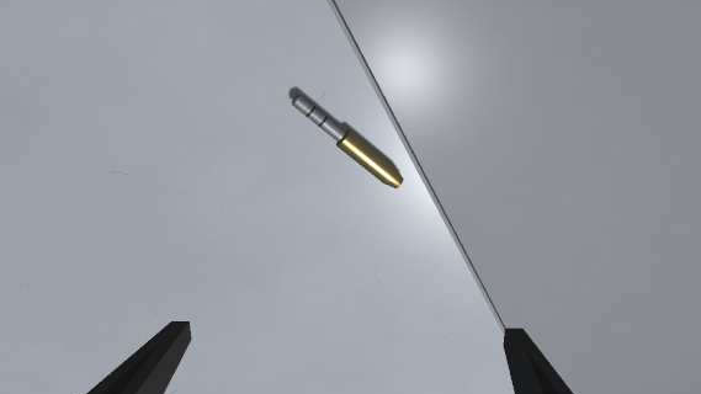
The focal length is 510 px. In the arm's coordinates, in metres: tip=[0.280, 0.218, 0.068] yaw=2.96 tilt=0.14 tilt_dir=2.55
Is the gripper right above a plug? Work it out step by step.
Plug: at (351, 144)
Spot straight below the gripper: (339, 111)
Gap right in the image ≈ 0.006 m
Gap up in the image ≈ -0.014 m
Image right, in the arm's axes = (cos(yaw), sin(yaw)) = (cos(2.96), sin(2.96)) = (-0.984, 0.181)
Image up, in the arm's axes = (-sin(yaw), cos(yaw)) = (-0.181, -0.984)
Move = gap right × image right + gap up × image up = 0.006 × (-0.984, 0.181) + (-0.014) × (-0.181, -0.984) = (-0.003, 0.015) m
Target = tip + move = (0.280, 0.218) + (-0.003, 0.015) = (0.277, 0.233) m
Length of the move = √((-0.003)² + 0.015²) = 0.015 m
Lined up (within 0.02 m)? 0.015 < 0.02, so yes
